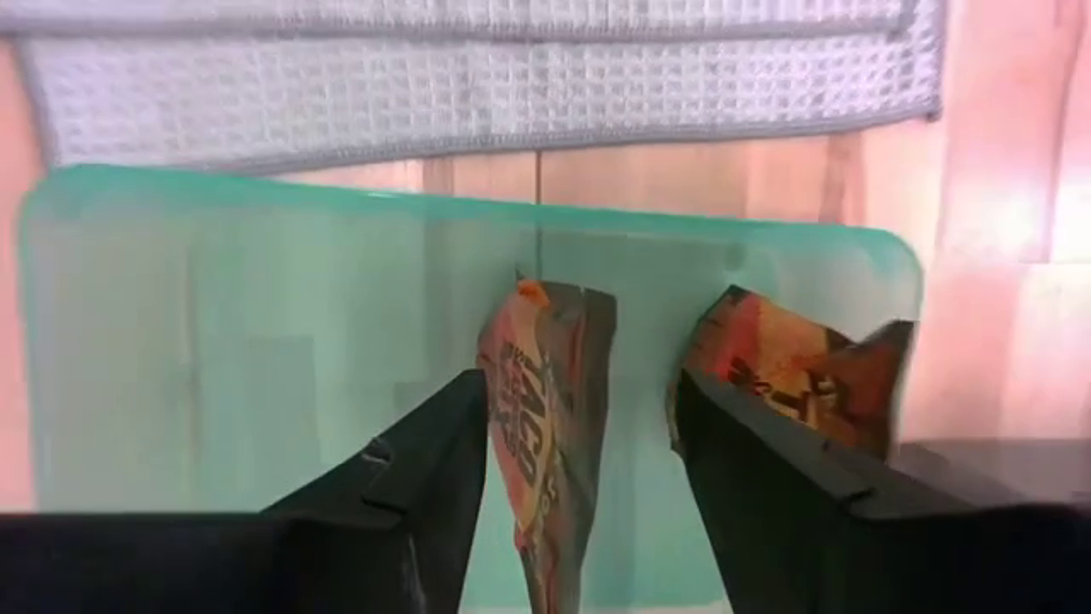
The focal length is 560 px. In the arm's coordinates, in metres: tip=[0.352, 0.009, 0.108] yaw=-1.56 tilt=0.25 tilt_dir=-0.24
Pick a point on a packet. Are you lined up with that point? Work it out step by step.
Packet: pixel (548, 372)
Where the gripper would land: (594, 391)
Offset right in the picture ≈ -0.008 m
Offset up in the picture ≈ -0.002 m
Picture right, in the arm's axes = (cos(yaw), sin(yaw)) = (cos(-1.56), sin(-1.56)) = (0.011, -1.000)
Picture up, in the arm's axes = (-sin(yaw), cos(yaw)) = (1.000, 0.011)
Move = offset right × picture right + offset up × picture up = -0.008 × (0.011, -1.000) + (-0.002) × (1.000, 0.011) = (-0.002, 0.008) m
Goal = tip + move = (0.352, 0.009) + (-0.002, 0.008) = (0.350, 0.017) m
Distance to move = √((-0.002)² + 0.008²) = 0.008 m
Lined up (within 0.02 m)? 0.008 < 0.02, so yes
